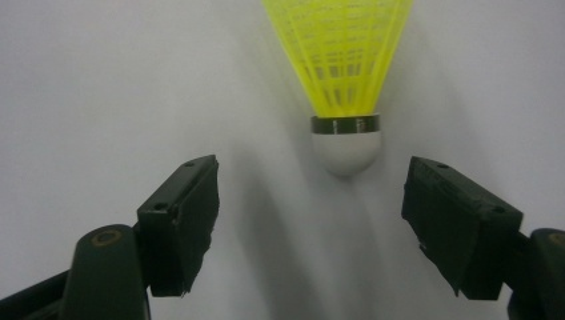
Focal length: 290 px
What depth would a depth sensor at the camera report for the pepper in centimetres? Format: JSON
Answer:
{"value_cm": null}
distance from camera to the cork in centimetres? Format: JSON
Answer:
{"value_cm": 10.7}
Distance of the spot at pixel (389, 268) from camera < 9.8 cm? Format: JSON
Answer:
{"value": false}
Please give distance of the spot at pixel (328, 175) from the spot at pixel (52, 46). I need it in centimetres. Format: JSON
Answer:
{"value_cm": 13.9}
